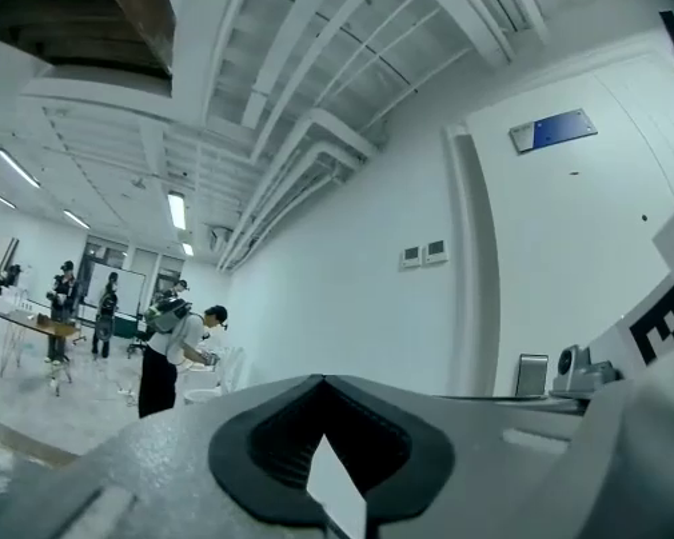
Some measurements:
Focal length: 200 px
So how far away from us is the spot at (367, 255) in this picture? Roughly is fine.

104cm

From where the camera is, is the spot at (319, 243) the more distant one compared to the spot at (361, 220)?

yes

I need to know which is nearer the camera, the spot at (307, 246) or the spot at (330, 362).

the spot at (330, 362)

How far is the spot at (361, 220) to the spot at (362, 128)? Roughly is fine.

63cm

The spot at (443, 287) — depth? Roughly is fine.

68cm

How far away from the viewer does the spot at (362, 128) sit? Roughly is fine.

116cm

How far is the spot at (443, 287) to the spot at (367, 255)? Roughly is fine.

44cm

